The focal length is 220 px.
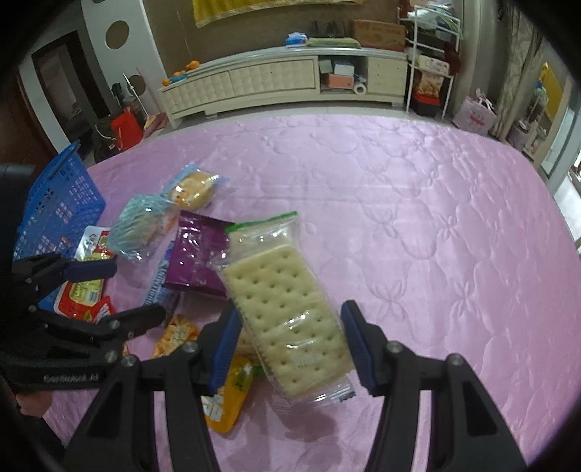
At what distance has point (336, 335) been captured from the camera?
96 mm

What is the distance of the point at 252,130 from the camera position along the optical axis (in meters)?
0.310

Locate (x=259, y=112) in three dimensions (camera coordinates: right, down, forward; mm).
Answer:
(-208, -885, 1264)

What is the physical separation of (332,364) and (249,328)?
4.1 centimetres

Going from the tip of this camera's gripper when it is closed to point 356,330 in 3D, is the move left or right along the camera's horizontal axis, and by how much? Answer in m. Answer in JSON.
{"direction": "right", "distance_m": 0.026}

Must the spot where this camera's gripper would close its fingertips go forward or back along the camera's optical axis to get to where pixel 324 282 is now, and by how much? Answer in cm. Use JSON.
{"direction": "forward", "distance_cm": 3.8}

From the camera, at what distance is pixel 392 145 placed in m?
0.253

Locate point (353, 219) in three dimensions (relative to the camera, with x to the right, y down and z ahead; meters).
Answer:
(0.057, -0.026, 0.197)

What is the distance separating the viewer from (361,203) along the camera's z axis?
20.5cm

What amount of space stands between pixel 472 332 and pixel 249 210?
0.769ft

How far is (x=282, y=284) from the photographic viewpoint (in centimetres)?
10.4

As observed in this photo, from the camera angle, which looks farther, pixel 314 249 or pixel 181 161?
pixel 181 161

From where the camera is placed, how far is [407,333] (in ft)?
0.448

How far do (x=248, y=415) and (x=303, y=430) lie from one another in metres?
0.039

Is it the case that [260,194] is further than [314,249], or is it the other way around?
[260,194]

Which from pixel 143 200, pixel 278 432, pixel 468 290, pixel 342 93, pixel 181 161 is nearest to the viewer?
pixel 278 432

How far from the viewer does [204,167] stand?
0.895 ft

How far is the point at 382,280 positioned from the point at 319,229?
0.231 ft

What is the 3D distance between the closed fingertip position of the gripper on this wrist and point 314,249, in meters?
0.068

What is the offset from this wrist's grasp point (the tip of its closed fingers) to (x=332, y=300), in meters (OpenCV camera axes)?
(0.030, 0.003, 0.030)

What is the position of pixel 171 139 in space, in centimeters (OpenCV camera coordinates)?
(-23.2, -21.0, 35.2)

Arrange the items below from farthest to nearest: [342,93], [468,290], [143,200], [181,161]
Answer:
[342,93] > [181,161] > [143,200] > [468,290]

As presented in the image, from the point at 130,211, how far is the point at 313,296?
21.7cm

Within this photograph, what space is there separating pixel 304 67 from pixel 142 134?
1.464m

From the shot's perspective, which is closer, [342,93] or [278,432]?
[278,432]

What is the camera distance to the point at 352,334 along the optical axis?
8.8 cm

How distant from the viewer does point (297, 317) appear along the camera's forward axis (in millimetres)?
97
